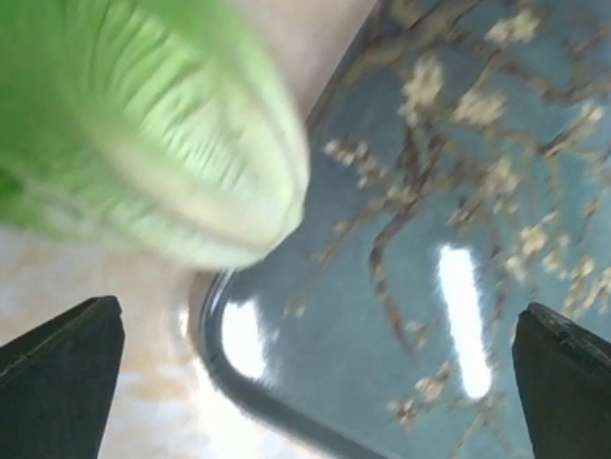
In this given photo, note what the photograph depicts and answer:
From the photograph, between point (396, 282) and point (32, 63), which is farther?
point (396, 282)

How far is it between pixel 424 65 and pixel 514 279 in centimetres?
12.4

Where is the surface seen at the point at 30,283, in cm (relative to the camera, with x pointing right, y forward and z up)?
(-12.5, 30.8, -2.5)

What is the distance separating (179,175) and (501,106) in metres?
0.194

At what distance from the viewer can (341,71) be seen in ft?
1.071

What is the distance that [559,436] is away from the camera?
11.9cm

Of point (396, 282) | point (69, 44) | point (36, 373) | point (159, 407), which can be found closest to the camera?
point (36, 373)

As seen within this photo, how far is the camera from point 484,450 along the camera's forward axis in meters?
0.370

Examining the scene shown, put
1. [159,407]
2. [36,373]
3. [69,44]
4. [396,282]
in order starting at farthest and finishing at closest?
[396,282]
[159,407]
[69,44]
[36,373]

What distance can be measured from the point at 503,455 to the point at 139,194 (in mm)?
253

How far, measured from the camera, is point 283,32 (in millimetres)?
333

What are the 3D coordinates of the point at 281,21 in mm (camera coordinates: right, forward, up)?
(-11, 333, 102)

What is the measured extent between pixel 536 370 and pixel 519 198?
24.7 cm

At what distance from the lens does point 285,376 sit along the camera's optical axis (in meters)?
0.338

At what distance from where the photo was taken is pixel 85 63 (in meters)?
0.227

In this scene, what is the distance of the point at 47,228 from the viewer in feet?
0.905

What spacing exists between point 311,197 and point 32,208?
0.424 ft

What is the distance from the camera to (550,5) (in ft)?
1.194

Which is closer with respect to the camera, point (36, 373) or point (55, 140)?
point (36, 373)

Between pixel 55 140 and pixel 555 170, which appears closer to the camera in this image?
pixel 55 140

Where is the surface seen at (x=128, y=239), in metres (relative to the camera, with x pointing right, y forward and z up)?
(-0.071, 0.273, -0.004)

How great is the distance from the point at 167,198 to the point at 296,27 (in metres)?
0.135

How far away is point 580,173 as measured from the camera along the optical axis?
37.4 cm
